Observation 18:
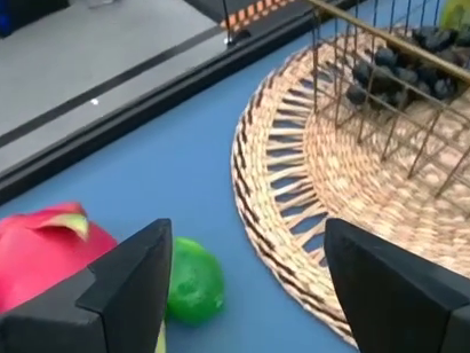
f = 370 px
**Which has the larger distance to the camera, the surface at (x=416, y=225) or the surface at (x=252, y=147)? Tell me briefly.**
The surface at (x=252, y=147) is more distant.

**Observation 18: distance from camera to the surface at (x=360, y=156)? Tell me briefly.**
33.5 centimeters.

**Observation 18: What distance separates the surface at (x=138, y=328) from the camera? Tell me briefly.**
The surface at (x=138, y=328) sits about 7.4 centimeters away.

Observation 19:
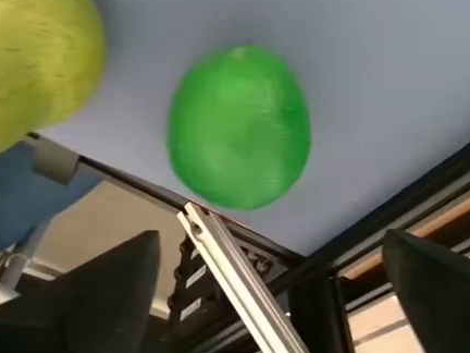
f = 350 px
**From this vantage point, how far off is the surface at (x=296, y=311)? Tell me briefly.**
Roughly 25.7 centimeters.

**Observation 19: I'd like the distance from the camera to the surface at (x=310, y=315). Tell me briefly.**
I'd say 24.9 centimeters.

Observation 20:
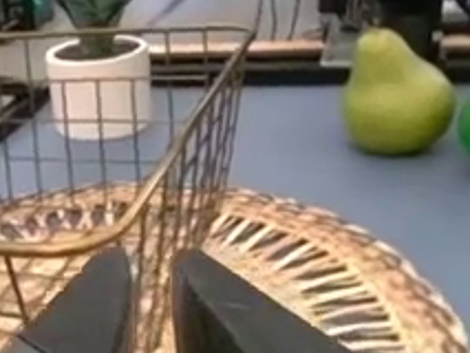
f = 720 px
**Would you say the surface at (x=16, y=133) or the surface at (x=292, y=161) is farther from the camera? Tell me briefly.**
the surface at (x=16, y=133)

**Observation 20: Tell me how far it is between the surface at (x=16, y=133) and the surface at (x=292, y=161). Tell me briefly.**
Looks like 27.2 centimeters.

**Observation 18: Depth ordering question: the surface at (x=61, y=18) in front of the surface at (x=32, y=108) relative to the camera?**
No

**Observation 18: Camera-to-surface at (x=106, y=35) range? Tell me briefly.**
Approximately 196.8 centimeters.

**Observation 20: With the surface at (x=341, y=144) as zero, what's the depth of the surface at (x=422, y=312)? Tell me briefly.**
Just about -21.4 centimeters.

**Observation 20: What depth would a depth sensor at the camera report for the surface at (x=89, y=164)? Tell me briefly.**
59.5 centimeters or so.

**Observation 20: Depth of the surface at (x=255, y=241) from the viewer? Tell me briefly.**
Estimated at 45.7 centimeters.

